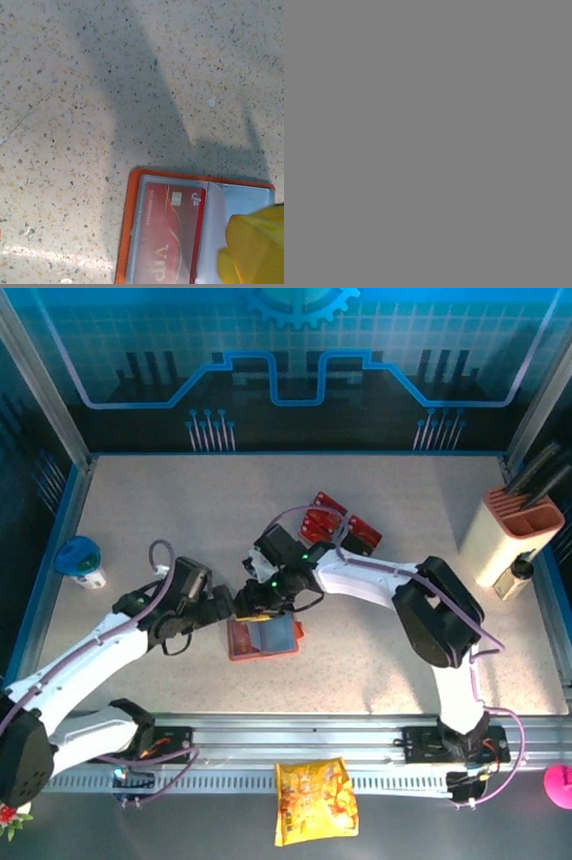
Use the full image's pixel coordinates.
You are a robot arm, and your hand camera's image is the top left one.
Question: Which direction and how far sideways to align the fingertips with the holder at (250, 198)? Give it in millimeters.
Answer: I'd say 124 mm right.

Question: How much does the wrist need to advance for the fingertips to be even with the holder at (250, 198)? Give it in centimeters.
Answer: The holder at (250, 198): 9.4 cm.

